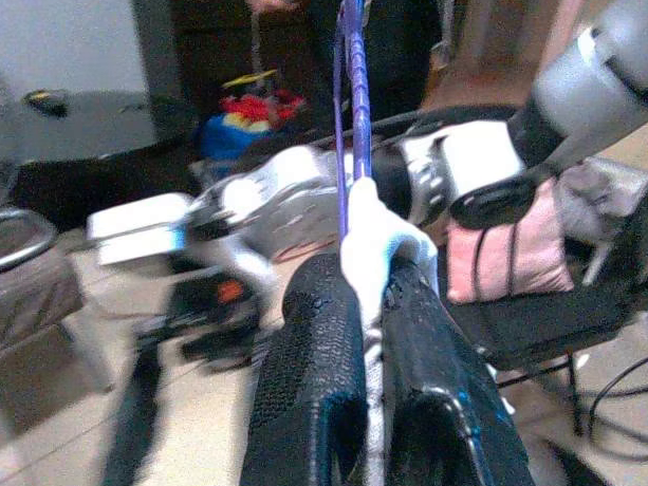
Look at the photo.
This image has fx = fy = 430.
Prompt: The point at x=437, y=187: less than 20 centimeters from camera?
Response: No.

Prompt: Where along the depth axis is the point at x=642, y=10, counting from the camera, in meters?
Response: The depth is 0.204 meters.

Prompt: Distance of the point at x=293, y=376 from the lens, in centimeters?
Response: Approximately 6.1 centimeters.

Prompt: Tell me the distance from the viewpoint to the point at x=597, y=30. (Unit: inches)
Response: Maybe 8.9 inches.

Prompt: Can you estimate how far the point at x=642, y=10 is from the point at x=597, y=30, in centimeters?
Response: I'd say 2.3 centimeters.

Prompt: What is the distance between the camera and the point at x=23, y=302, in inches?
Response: Maybe 34.3 inches.

